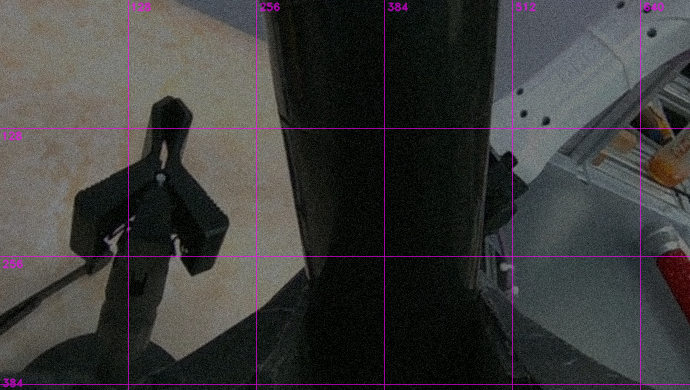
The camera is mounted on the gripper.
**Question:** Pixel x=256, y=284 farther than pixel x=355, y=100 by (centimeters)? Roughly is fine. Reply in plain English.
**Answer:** Along the optical axis, pixel x=256, y=284 is offset behind pixel x=355, y=100 by 39cm.

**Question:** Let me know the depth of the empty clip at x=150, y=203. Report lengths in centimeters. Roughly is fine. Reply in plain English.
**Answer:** The empty clip at x=150, y=203 has a depth from the camera of 21cm.

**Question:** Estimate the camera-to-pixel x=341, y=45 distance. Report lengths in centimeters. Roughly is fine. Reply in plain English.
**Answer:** The estimated depth of pixel x=341, y=45 from the camera is 8cm.

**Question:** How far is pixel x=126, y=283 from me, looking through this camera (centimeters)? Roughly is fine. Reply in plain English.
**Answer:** In camera coordinates, pixel x=126, y=283 has a depth of 23cm.

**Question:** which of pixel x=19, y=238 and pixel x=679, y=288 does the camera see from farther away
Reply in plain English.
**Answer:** For pixel x=19, y=238 versus pixel x=679, y=288, the deeper object is pixel x=679, y=288.

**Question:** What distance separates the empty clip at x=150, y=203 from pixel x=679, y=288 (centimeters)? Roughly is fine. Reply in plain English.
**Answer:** Measured point to point, the empty clip at x=150, y=203 and pixel x=679, y=288 are 69cm apart.

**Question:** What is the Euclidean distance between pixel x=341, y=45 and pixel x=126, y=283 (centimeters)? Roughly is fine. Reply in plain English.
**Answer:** As the crow flies, pixel x=341, y=45 to pixel x=126, y=283 is 19cm.

